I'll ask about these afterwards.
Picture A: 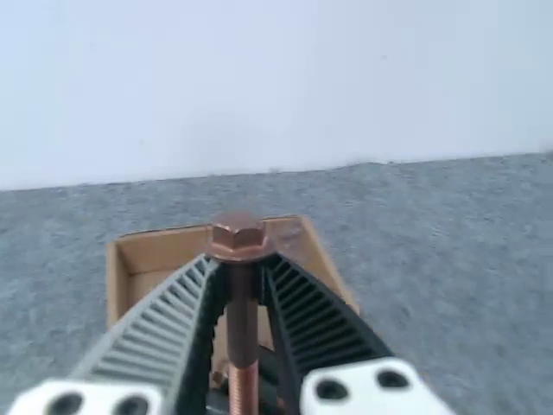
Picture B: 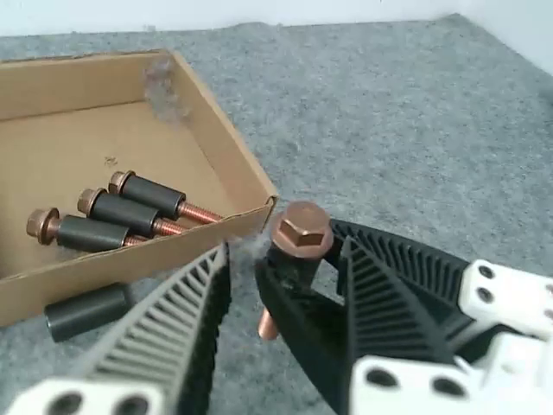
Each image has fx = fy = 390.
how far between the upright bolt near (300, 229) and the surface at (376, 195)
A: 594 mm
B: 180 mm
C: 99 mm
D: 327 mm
B
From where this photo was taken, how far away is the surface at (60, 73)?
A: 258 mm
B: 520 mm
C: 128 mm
A
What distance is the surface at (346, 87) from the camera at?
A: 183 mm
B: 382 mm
B
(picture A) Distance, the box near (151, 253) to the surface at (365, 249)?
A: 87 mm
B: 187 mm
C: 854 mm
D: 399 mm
B
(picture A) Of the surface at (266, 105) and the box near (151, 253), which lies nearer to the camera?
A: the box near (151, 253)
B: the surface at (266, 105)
A
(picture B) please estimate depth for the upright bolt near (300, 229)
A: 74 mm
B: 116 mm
B
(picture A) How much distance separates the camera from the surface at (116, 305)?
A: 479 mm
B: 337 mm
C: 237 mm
C
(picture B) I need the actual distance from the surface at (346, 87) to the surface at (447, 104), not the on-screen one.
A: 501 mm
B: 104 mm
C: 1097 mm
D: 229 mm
B
